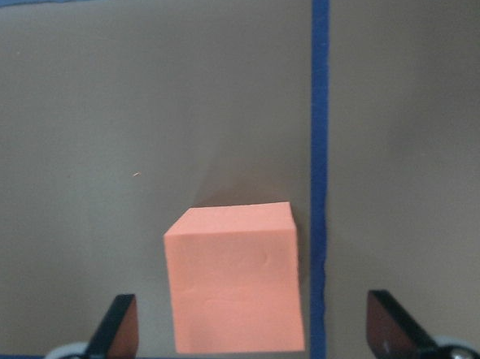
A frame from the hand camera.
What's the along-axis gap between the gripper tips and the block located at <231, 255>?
Close to 0.5 in.
